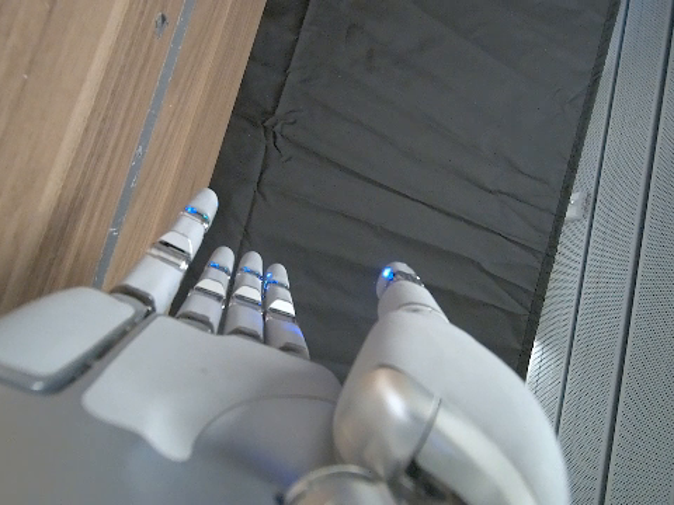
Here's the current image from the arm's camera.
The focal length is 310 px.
The z-distance from the camera to the spot at pixel column 486, row 201 is 82.1 centimetres.
The spot at pixel column 548, row 317 lies at a distance from the spot at pixel column 149, row 128 of about 191.4 centimetres.
Between the spot at pixel column 486, row 201 and the spot at pixel column 73, row 103, the distance is 83.8 centimetres.
From the camera's viewpoint, the farther of the spot at pixel column 673, row 115 and the spot at pixel column 76, row 59 is the spot at pixel column 673, row 115.
The spot at pixel column 223, row 42 and the spot at pixel column 673, row 115 are 192.2 centimetres apart.
The camera is separated from the spot at pixel column 149, row 128 by 24.0 centimetres.
The spot at pixel column 73, row 103 is at a depth of 15.1 centimetres.
The spot at pixel column 223, row 42 appears at a camera distance of 36.8 centimetres.
